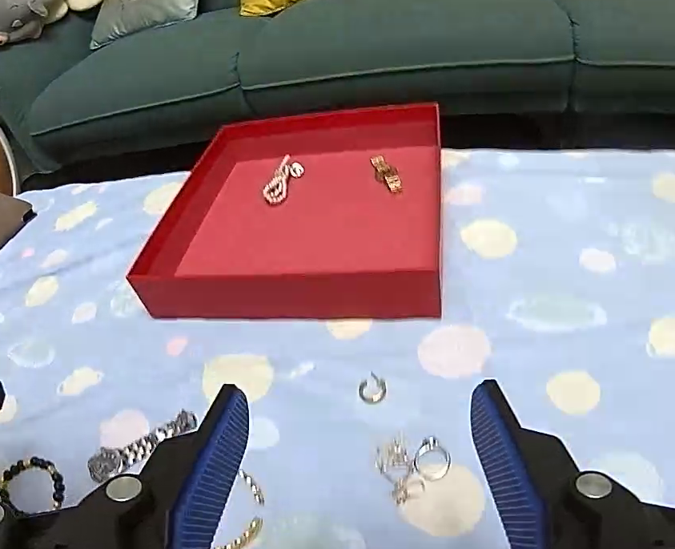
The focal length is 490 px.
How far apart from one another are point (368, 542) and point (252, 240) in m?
0.29

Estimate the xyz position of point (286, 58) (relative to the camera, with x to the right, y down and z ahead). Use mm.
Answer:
(-109, -446, 954)

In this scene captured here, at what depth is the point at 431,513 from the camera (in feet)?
0.79

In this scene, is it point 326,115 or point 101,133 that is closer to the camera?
point 326,115

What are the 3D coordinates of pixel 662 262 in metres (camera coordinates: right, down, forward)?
(0.252, -0.008, 0.324)

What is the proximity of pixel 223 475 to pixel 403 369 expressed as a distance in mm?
228

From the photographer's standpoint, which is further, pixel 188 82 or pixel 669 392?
pixel 188 82

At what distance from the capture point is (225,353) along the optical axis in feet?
1.16

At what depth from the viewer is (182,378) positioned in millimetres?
345

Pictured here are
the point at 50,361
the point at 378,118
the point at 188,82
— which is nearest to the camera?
the point at 50,361

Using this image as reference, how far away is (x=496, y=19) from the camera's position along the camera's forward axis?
846 mm

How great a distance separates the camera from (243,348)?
35.5 cm

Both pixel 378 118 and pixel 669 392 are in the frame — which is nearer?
pixel 669 392

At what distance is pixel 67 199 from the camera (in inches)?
23.69

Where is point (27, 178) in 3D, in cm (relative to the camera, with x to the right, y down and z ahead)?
(-114.3, -34.3, 153.3)

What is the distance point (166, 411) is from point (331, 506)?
140mm

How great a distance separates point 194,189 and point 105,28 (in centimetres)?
123.8

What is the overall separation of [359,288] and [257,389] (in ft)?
0.32

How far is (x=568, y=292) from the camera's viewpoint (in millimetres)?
327

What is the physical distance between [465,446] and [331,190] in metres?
0.29

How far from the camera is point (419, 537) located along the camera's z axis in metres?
0.23

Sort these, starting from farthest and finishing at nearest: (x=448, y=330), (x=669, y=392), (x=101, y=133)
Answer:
(x=101, y=133) > (x=448, y=330) > (x=669, y=392)

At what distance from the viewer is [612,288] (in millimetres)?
319
